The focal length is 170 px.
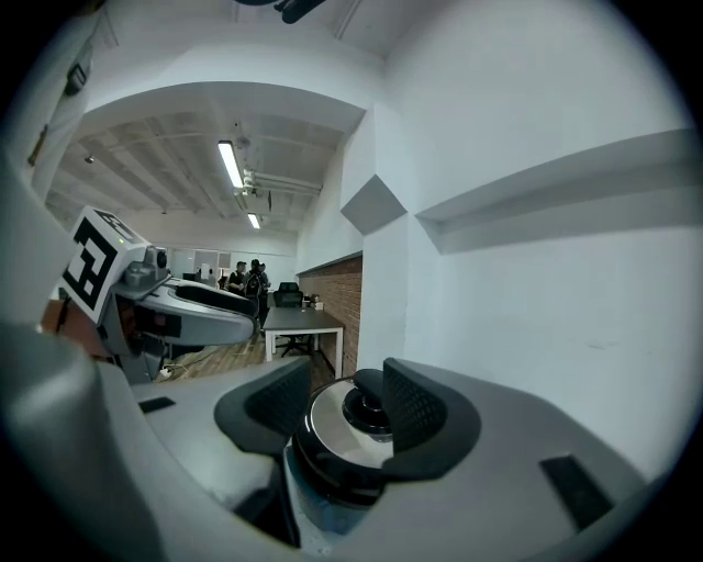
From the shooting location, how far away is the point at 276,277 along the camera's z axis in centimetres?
448.1

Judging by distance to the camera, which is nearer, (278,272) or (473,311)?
(473,311)

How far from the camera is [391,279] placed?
2.325 ft

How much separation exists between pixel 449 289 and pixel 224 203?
503.3cm

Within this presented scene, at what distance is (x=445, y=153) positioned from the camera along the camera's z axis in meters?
0.464

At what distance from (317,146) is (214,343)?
101.41 inches

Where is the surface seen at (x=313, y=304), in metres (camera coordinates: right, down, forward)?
(-0.595, 0.457, 2.645)

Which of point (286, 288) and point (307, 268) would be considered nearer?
point (286, 288)

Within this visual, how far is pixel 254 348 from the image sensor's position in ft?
7.831

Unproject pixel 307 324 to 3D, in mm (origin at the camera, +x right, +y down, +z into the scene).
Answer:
(-441, 490, 1634)

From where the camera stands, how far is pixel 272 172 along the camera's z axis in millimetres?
2407

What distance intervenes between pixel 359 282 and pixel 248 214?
3.582m

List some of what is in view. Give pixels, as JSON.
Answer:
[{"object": "lid", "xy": [331, 422]}]

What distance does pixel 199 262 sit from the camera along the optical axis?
3716 mm

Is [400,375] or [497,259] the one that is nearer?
[400,375]

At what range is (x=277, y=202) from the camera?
334.6cm

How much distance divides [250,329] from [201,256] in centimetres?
550.0

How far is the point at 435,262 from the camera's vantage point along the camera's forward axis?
2.181 ft
